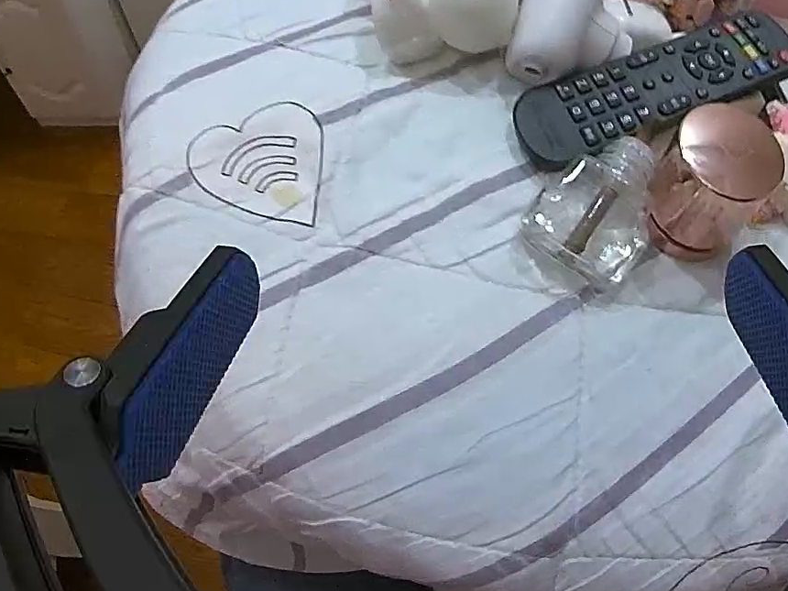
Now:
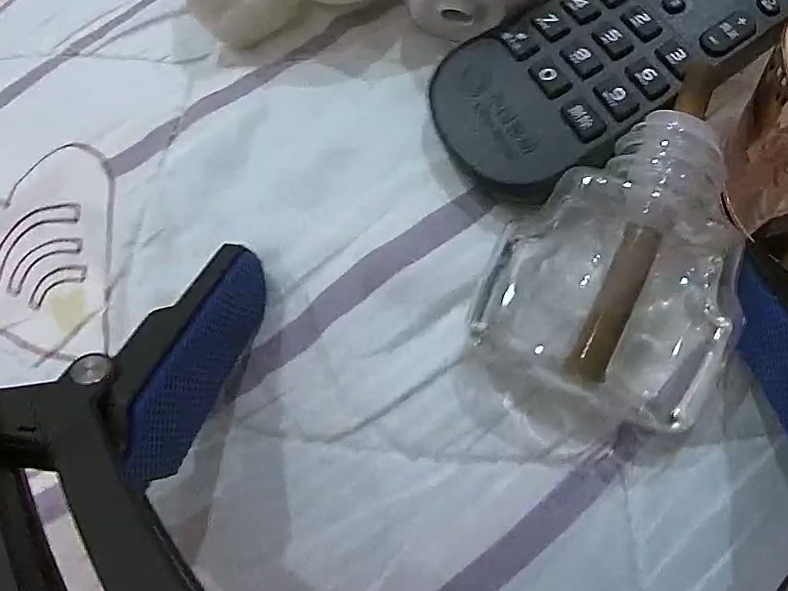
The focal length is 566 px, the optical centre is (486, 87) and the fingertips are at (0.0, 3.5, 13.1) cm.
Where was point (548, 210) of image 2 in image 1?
[564, 177]
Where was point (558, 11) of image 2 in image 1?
[587, 78]
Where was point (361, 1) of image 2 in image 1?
[479, 52]
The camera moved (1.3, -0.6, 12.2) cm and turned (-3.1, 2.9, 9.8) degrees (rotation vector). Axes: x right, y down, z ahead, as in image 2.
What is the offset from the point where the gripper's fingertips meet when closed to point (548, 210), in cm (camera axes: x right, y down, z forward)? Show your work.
Same point in image 1: (564, 177)
Lens distortion: small
With the camera's turn undone = (564, 177) rotated by (3.1, -2.9, -9.8) degrees = (546, 134)
Disparity in y = 134 - 210 = -76 px
Pixels from centre = 134 - 87 = 47 px
Depth = (focal length * move down - pixels from centre * move ahead) / disparity = (566 * (-0.6) - 47 * 12.2) / (-76) = (-339.6 - 573.4) / (-76) = -913 / (-76) = 12.0 cm
Right of the camera = (x - centre x) * depth / focal length = (548 - 486) * 12.0 / 566 = 1.3 cm
Down from the camera = (y - centre y) * depth / focal length = (210 - 87) * 12.0 / 566 = 2.6 cm
Offset = (right, down, depth) - fingertips = (1.3, 2.6, 12.0) - (0.0, 3.5, 13.1) = (1.3, -0.9, -1.1) cm
Between the fingers? maybe
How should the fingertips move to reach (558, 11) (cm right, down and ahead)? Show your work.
Same point in image 1: (587, 78)
Lens distortion: small
With the camera's turn undone = (587, 78) rotated by (3.1, -2.9, -9.8) degrees = (552, 33)
Disparity in y = 33 - 11 = 22 px
Pixels from centre = 33 - 87 = -54 px
Depth = (focal length * move down - pixels from centre * move ahead) / disparity = (566 * (-0.6) - (-54) * 12.2) / 22 = (-339.6 - (-658.8)) / 22 = 319.2 / 22 = 14.5 cm
Right of the camera = (x - centre x) * depth / focal length = (558 - 486) * 14.5 / 566 = 1.8 cm
Down from the camera = (y - centre y) * depth / focal length = (11 - 87) * 14.5 / 566 = -1.9 cm
Offset = (right, down, depth) - fingertips = (1.8, -1.9, 14.5) - (0.0, 3.5, 13.1) = (1.8, -5.4, 1.4) cm
Between the fingers? no
